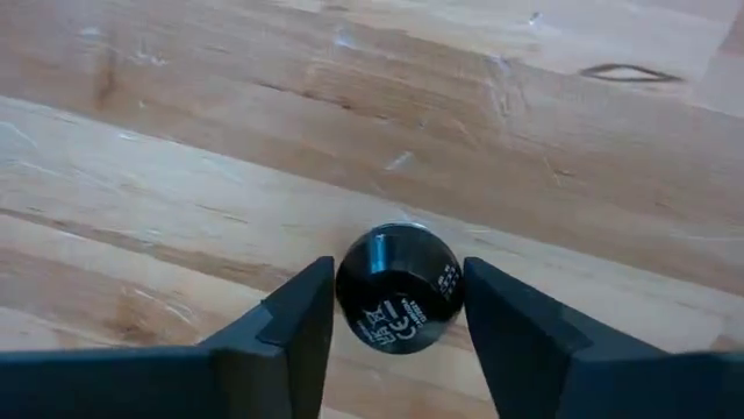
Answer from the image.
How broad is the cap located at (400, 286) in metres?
Looks like 0.033 meters.
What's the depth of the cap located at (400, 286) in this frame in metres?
Estimated at 0.094 meters.
